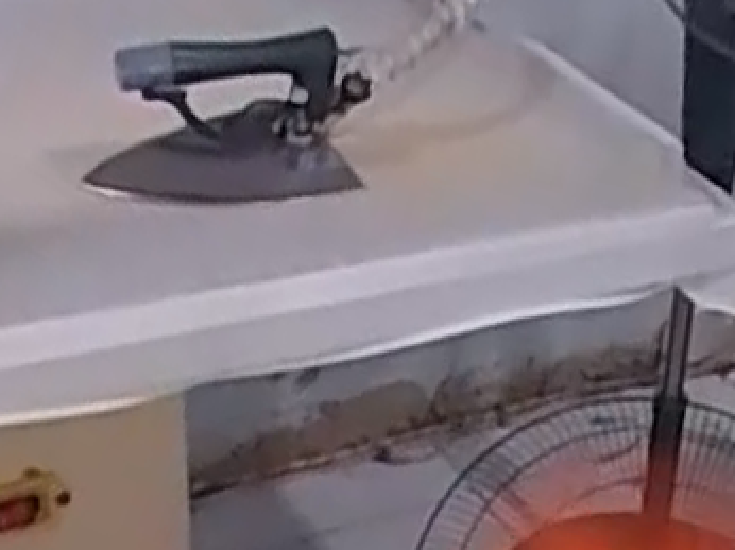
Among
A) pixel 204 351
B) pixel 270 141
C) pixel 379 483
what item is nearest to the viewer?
pixel 204 351

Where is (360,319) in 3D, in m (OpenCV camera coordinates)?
(-0.005, 0.031, 1.062)

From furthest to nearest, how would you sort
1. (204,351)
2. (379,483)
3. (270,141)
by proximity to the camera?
(379,483), (270,141), (204,351)

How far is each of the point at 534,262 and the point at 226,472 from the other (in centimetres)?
134.2

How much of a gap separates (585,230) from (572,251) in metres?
0.034

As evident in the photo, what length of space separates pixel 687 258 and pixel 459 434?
49.31 inches

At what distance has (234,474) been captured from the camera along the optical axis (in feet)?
7.682

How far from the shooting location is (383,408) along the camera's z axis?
246.4 cm

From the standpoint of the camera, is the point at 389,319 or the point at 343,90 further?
the point at 343,90

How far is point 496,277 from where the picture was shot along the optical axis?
3.609 ft

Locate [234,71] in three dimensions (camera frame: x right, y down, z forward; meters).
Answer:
(-0.107, -0.165, 1.241)

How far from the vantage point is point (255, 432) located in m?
2.408

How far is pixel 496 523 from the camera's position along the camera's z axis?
1.967 m

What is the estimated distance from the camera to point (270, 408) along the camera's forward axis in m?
2.406

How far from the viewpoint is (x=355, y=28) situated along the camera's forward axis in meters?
1.702

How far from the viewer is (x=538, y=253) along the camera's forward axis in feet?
3.676

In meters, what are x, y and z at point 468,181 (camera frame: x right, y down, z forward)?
(0.087, -0.080, 1.310)

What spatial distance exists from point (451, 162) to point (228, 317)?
0.349 meters

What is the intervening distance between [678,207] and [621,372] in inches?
57.81

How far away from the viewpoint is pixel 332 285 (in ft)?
3.559

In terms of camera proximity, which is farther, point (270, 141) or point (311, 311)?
point (270, 141)

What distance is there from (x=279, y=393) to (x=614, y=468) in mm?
1005
